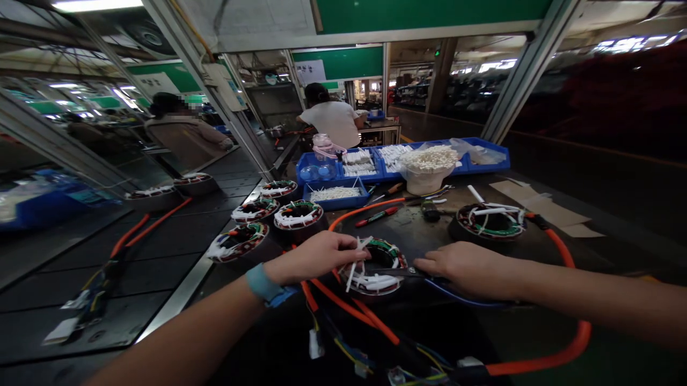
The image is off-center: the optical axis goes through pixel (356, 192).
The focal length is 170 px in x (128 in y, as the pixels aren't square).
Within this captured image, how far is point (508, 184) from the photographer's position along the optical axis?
0.582 m

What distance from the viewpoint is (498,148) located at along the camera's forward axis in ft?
2.126

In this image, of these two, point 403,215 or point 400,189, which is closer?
point 403,215

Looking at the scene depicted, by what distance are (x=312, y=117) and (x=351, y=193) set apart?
1127 millimetres

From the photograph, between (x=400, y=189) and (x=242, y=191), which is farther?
(x=242, y=191)

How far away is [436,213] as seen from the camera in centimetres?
44.8

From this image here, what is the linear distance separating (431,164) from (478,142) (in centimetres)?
46.9

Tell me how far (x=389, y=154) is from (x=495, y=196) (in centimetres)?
39.7

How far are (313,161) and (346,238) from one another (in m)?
0.617

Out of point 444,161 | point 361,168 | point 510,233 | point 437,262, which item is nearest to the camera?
point 437,262

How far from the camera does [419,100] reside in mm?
5751

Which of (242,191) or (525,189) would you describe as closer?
(525,189)

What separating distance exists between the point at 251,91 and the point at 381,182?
2155 millimetres

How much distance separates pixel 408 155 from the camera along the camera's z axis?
485 millimetres

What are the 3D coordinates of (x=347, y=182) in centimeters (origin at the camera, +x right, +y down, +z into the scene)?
(-3.2, -4.6, 61.0)

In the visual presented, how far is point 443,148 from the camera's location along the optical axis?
1.468 ft

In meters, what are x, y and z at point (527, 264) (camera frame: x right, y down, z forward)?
(0.198, 0.111, 0.195)

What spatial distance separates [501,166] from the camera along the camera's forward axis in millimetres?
635

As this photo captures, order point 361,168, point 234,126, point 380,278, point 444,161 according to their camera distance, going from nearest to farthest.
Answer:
1. point 380,278
2. point 444,161
3. point 234,126
4. point 361,168

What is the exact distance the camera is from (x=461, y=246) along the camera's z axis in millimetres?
229

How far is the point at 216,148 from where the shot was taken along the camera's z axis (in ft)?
4.584

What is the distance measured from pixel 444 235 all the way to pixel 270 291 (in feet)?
1.240

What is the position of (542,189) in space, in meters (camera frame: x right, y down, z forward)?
(0.618, -0.008, 0.558)
